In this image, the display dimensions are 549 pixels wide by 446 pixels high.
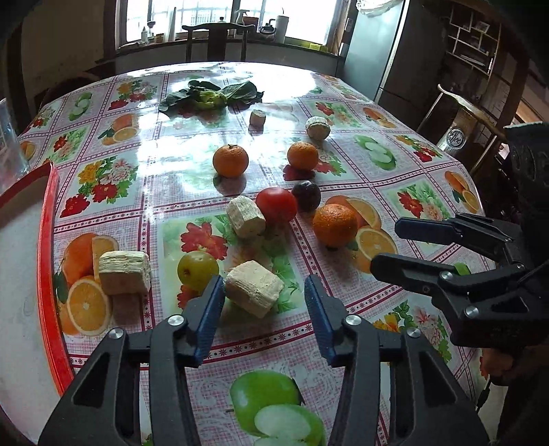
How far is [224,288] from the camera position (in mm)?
114

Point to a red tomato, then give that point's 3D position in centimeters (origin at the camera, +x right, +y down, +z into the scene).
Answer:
[276,205], at (1.0, -1.5, 15.9)

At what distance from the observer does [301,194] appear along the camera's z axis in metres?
0.18

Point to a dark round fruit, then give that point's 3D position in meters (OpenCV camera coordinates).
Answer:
(306, 196), at (0.037, -0.025, 0.180)

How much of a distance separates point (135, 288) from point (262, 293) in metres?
0.08

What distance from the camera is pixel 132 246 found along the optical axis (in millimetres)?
142

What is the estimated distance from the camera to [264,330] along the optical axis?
0.401 feet

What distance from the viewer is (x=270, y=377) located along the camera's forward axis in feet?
0.34

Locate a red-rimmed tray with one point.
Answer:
[48, 240]

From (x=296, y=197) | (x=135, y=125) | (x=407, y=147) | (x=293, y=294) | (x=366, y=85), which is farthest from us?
(x=366, y=85)

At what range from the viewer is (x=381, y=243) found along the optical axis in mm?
181

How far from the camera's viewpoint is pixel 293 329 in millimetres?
124

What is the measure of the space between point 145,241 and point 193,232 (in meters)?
0.04

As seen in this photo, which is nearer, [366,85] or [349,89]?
[349,89]

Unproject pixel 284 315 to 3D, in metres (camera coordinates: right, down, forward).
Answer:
(0.013, 0.059, 0.130)

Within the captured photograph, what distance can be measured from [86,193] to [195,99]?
0.22 m

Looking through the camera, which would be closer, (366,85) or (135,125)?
(135,125)

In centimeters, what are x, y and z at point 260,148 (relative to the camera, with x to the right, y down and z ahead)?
(-0.5, -9.5, 24.8)

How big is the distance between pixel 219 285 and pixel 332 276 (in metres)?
0.09

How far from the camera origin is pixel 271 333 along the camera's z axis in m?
0.12

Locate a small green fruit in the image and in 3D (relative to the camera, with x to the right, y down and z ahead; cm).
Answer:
(198, 270), at (-3.9, 2.7, 12.0)
